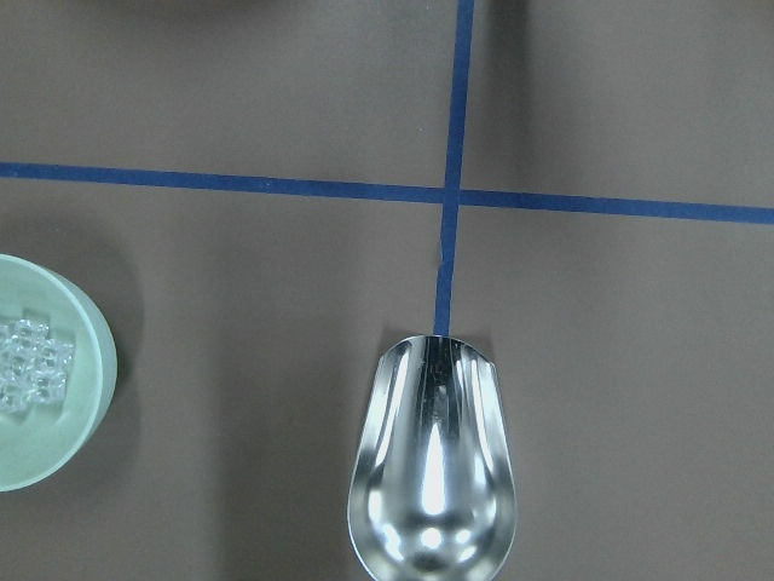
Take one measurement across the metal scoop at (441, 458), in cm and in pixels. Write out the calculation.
Actual span ~ 9.3 cm
Edge pixels: (357, 458), (509, 458)
Span in the image = 509 - 357 = 152 px
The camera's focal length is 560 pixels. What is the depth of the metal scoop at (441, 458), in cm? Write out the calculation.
Depth = focal length * actual span / span in the image = 560 * 9.3 / 152 = 34.3 cm
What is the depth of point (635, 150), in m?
0.353
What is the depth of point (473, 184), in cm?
35.8
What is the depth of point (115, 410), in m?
0.371
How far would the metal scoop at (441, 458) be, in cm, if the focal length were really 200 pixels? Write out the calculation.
Depth = focal length * actual span / span in the image = 200 * 9.3 / 152 = 12.2 cm
